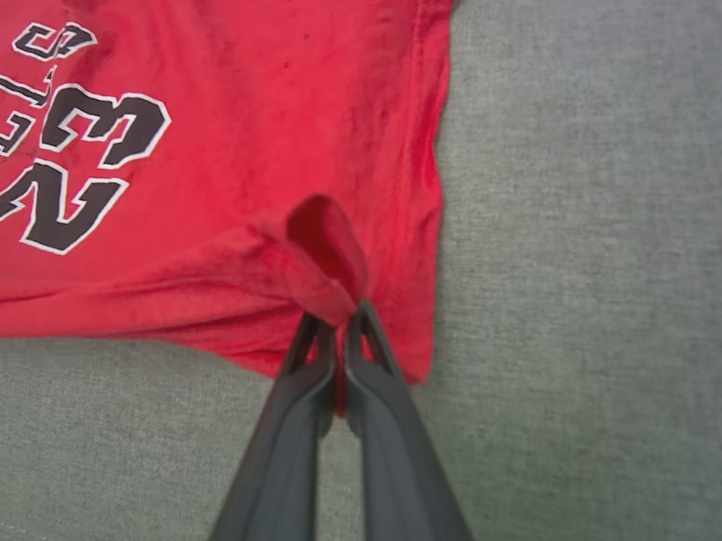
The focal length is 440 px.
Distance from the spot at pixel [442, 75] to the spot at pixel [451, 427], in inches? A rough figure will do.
Roughly 5 inches in a straight line.

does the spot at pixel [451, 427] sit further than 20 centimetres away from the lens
no

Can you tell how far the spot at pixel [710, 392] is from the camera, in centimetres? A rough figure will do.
The camera is 13 centimetres from the spot at pixel [710, 392].

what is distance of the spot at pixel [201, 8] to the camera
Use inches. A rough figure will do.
Approximately 9 inches.

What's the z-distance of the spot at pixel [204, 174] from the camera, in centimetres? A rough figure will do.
The camera is 18 centimetres from the spot at pixel [204, 174].

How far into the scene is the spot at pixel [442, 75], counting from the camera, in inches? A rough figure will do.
Approximately 7 inches.

